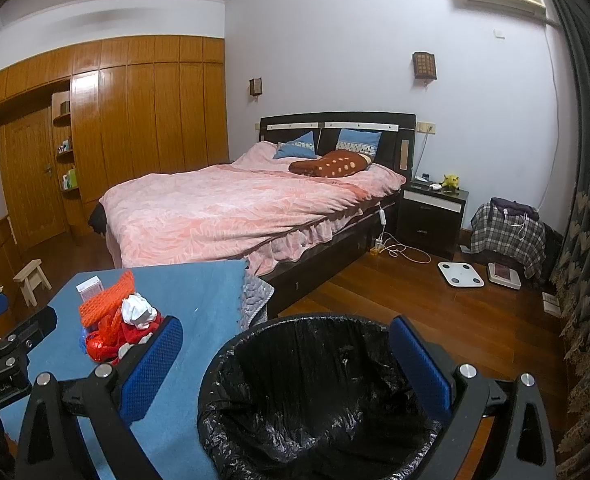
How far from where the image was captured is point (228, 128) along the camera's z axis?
345.9 cm

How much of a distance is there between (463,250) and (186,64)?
3906mm

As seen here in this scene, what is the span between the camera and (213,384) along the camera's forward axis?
0.916 ft

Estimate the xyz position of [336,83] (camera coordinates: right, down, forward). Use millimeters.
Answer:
(418, -1548, 2109)

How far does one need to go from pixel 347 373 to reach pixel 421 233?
5.110 feet

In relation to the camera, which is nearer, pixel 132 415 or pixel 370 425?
pixel 132 415

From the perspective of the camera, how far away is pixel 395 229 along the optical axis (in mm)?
1828

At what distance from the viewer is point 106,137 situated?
2205 mm

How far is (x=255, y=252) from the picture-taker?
989mm

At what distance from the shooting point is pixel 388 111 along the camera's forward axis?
187.2 centimetres

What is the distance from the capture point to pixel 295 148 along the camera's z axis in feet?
7.67

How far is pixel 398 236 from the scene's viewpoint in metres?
1.83

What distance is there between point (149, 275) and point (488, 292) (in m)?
1.72

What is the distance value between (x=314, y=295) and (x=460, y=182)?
4.861ft

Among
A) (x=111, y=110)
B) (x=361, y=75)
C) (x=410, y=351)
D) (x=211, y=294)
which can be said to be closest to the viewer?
(x=410, y=351)

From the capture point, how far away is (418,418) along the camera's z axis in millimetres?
238

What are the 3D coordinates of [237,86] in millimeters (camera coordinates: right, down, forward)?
(-807, -2208, 3036)

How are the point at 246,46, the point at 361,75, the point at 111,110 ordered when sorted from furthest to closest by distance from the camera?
the point at 246,46
the point at 111,110
the point at 361,75

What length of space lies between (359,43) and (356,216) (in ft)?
5.74

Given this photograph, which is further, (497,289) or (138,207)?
(497,289)

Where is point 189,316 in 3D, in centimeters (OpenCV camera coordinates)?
(-21.1, 15.2, 45.3)

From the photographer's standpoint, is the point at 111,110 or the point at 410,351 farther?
the point at 111,110

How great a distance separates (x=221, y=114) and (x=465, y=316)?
3793 mm
